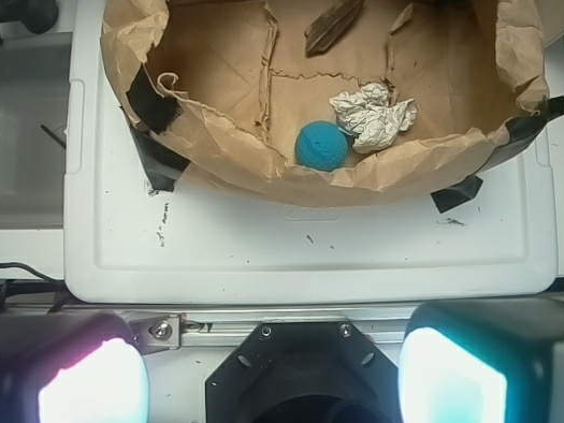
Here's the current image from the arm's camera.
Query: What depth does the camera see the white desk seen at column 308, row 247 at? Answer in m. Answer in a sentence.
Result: From the viewpoint of this photo, the white desk seen at column 308, row 247 is 0.293m away.
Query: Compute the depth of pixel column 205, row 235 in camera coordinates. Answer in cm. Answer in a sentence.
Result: The range from the camera to pixel column 205, row 235 is 29.0cm.
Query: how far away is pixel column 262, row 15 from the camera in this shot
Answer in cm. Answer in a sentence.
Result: The depth of pixel column 262, row 15 is 29.7cm.
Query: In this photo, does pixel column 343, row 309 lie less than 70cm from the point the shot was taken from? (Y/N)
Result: Y
